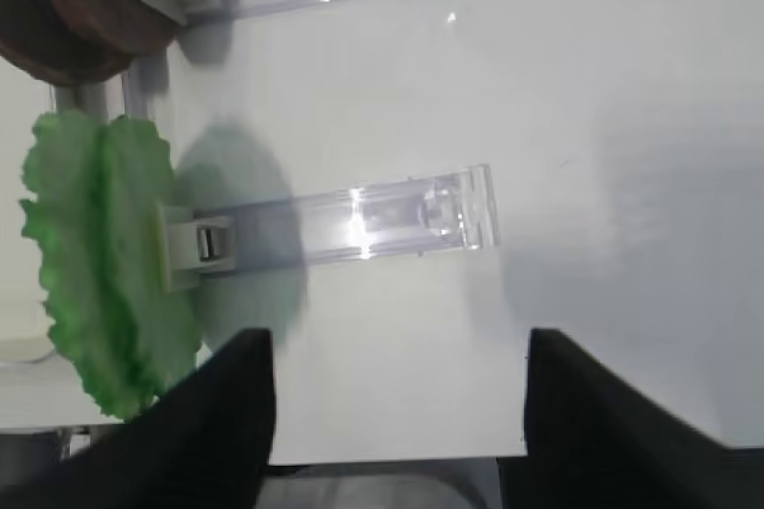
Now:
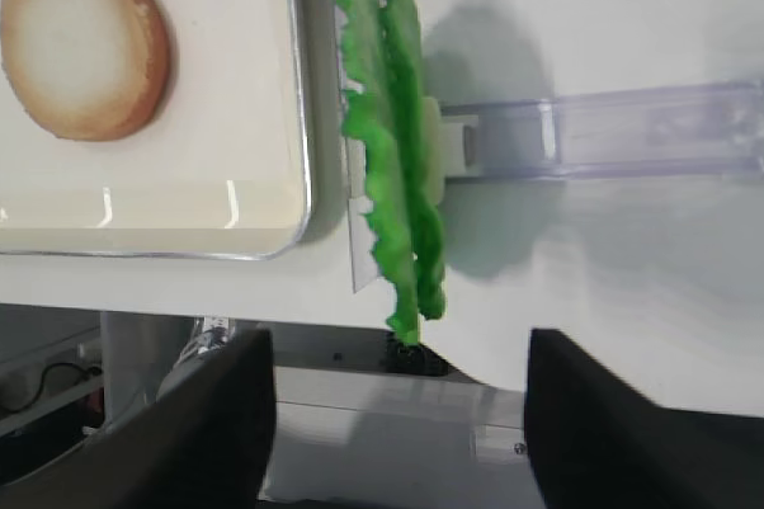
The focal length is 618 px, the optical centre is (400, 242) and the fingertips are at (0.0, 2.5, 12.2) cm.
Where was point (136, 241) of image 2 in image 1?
out of view
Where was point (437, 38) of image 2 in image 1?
[194, 154]
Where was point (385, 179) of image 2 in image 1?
[58, 270]
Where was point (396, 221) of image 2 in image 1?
[75, 306]
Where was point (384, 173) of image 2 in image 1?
[58, 265]
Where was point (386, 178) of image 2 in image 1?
[60, 269]
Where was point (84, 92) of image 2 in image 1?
out of view
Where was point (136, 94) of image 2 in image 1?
out of view
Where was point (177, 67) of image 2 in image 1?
out of view
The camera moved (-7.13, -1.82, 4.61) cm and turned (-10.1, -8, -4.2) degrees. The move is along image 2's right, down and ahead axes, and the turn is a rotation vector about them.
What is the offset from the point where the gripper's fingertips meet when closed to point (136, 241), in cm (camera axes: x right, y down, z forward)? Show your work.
Same point in image 1: out of view, so can't triangulate
Depth by eye ≈ 32.4 cm
Right of the camera = (x − centre x) × depth / focal length = (136 − 400) × 32.4 / 618 = -13.8 cm
Down from the camera = (y − centre y) × depth / focal length = (241 − 242) × 32.4 / 618 = -0.1 cm
From the fingertips = (right, down, depth) − fingertips = (-13.8, -0.1, 32.4) − (0.0, 2.5, 12.2) = (-13.8, -2.6, 20.2) cm
If I closed now, would that point be between the fingertips? no
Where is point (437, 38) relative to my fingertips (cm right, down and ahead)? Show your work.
Same point in image 1: (194, 154)
Lens distortion: small
With the camera's turn undone = (194, 154) rotated by (10.1, 8, 4.2) degrees = (291, 32)
Shift in x = 291 − 437 = -146 px
Pixels from centre = 291 − 400 = -109 px
Depth = (focal length × move right − pixels from centre × move ahead) / shift = (618 × (-7.13) − (-109) × 4.61) / (-146) = (-4406.34 − (-502.49)) / (-146) = -3903.85 / (-146) = 26.7 cm
Right of the camera = (x − centre x) × depth / focal length = (437 − 400) × 26.7 / 618 = 1.6 cm
Down from the camera = (y − centre y) × depth / focal length = (38 − 242) × 26.7 / 618 = -8.8 cm
From the fingertips = (right, down, depth) − fingertips = (1.6, -8.8, 26.7) − (0.0, 2.5, 12.2) = (1.6, -11.3, 14.5) cm
If I closed now, would that point be between the fingertips? no
